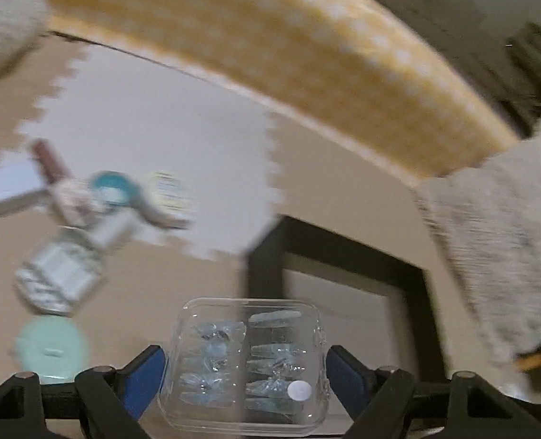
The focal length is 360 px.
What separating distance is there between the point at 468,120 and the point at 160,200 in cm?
50.1

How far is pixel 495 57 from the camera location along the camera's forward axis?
1.59 metres

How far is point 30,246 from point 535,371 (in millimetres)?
987

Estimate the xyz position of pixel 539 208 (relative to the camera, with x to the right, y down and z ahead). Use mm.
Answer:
(452, -38, 471)

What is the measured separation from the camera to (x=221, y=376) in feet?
0.40

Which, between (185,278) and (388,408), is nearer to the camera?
(388,408)

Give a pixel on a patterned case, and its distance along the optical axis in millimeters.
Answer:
(59, 277), 214 millimeters

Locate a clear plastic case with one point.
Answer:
[245,365]

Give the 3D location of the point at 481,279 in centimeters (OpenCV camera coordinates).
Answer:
(35.9, 8.9, 52.0)

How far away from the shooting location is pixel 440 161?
605 mm

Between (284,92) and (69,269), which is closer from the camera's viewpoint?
(69,269)

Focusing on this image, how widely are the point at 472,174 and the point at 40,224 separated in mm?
658

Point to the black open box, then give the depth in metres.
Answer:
[366, 265], 0.360 metres

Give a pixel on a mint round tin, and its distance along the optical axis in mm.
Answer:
(53,348), 188 mm

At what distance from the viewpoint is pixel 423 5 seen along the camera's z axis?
137.6 centimetres

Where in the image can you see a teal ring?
(111, 189)

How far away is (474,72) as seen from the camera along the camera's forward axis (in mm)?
1539

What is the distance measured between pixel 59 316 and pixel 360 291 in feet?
1.02

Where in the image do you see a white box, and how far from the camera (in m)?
(11, 187), 0.223 m

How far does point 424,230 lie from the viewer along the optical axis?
1.951 feet

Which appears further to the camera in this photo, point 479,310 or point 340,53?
point 479,310

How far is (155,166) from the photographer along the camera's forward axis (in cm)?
34.7

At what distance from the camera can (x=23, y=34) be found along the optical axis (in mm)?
286
